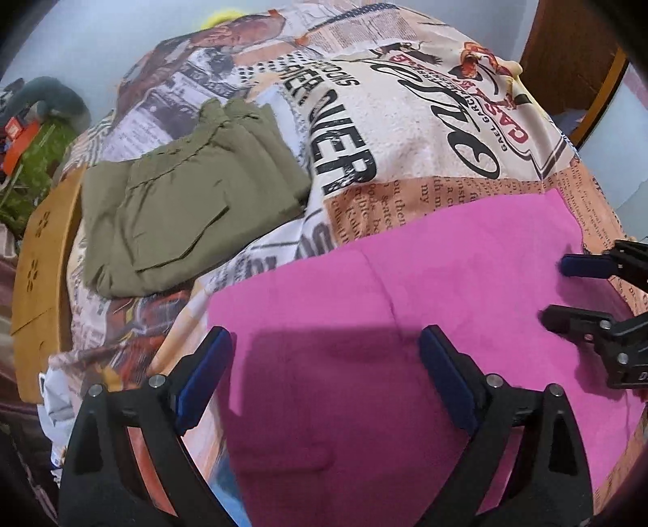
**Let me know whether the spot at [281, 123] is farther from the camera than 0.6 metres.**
no

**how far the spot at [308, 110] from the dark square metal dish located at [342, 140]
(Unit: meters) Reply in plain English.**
I don't see any dark square metal dish in this image.

